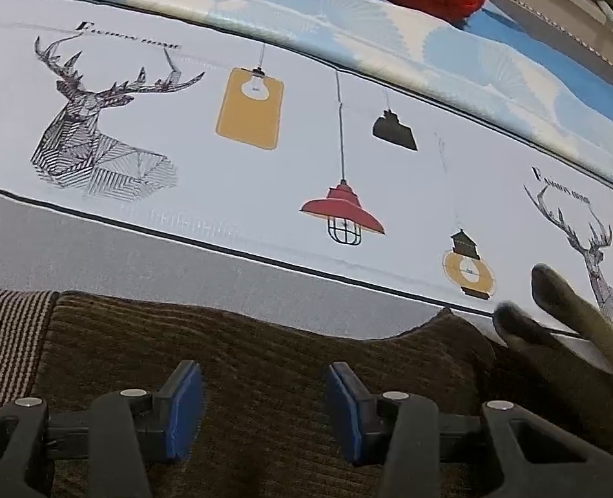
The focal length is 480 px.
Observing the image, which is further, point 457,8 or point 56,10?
point 457,8

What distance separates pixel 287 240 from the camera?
0.386 meters

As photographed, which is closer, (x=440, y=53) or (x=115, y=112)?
(x=115, y=112)

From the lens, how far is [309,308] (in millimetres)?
355

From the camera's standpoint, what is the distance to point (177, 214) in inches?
14.14

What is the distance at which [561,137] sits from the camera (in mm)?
723

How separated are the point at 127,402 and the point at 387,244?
35.3 cm

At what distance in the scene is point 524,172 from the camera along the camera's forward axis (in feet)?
1.991

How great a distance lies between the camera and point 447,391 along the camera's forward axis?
31.6 cm

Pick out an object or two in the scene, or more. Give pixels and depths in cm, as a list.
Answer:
- pale sheet (280, 116): 47.3 cm

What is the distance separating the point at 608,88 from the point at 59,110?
134.7cm

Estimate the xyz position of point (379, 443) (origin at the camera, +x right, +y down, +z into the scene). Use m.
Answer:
(0.016, 0.041, 0.096)

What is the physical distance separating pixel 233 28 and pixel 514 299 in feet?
1.478

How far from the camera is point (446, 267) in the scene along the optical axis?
439 millimetres

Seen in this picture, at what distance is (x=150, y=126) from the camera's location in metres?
0.402

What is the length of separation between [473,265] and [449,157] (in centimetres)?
15.7

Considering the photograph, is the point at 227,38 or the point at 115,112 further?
the point at 227,38

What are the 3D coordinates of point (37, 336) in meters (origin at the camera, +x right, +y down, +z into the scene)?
(-0.135, 0.044, 0.212)
